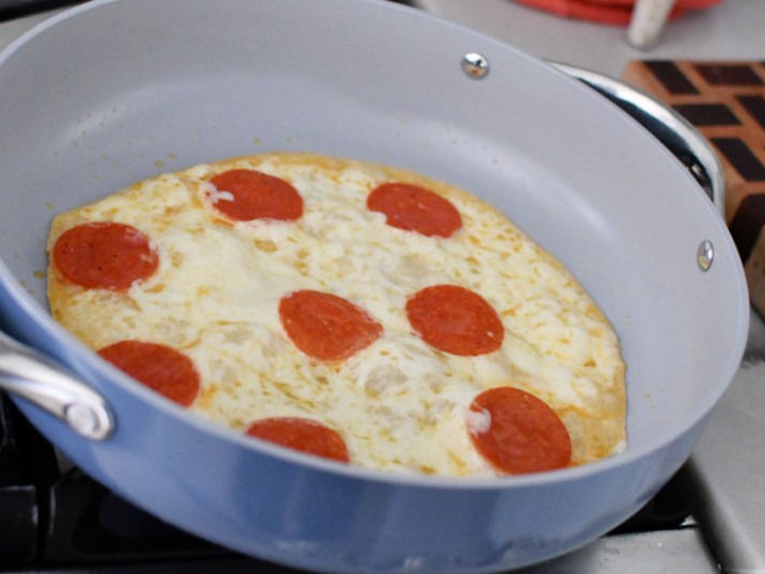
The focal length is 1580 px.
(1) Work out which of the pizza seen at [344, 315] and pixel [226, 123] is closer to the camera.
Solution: the pizza seen at [344, 315]
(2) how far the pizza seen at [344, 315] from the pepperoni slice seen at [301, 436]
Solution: 7.9 centimeters
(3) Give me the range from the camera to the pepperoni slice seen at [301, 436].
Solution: 56.9 centimeters
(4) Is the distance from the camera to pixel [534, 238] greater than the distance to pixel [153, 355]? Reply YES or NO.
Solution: YES
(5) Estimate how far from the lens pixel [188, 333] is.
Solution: 60.7 centimeters
